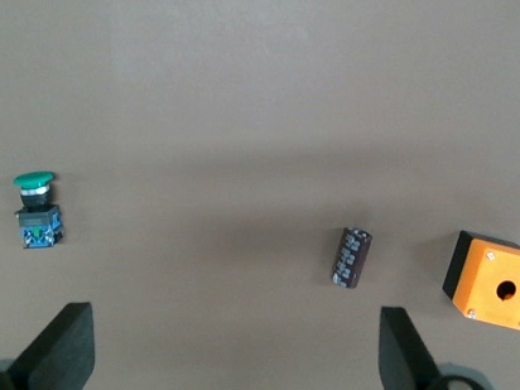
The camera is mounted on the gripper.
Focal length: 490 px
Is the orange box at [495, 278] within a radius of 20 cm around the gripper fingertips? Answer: no
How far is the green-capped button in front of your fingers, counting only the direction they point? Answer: 34.7 cm
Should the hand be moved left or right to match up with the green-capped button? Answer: left
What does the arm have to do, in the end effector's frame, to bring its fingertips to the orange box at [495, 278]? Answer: 24.4 cm to the right, then 12.2 cm down, then 32.6 cm forward
